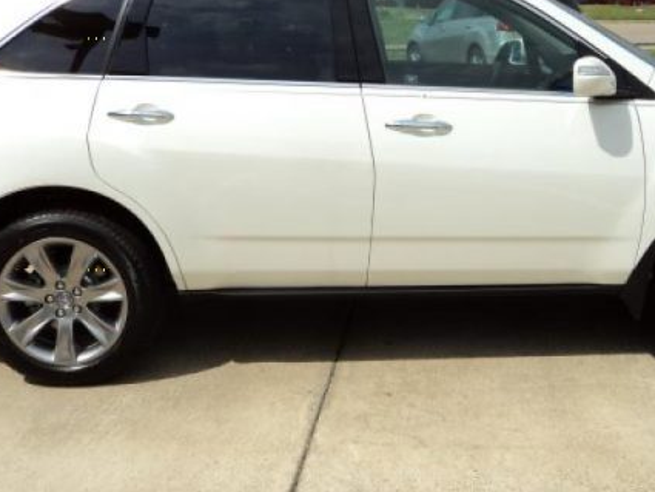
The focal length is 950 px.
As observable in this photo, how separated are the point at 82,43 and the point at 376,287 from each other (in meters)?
1.62

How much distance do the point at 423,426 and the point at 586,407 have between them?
2.22 ft

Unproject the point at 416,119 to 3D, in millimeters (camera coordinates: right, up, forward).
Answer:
(368, 520, 3886)

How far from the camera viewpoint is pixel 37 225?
159 inches

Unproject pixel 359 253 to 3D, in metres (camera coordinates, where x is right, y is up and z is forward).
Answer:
(0.14, -0.03, 4.03)

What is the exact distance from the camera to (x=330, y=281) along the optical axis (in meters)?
4.11

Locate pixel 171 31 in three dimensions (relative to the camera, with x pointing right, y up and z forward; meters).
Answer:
(-0.66, 0.91, 4.06)

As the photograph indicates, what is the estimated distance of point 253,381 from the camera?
4235 mm

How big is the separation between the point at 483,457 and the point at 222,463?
947mm

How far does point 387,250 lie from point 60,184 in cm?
137

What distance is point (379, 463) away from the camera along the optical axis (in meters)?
3.49

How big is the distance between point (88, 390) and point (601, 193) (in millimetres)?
2351

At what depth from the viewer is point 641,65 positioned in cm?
398

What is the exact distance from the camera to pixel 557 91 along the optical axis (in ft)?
12.9

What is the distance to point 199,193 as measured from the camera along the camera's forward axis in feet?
13.0

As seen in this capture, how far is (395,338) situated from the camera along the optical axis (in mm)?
4674

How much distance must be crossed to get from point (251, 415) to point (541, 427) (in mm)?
1151

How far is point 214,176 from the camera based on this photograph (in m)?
3.95
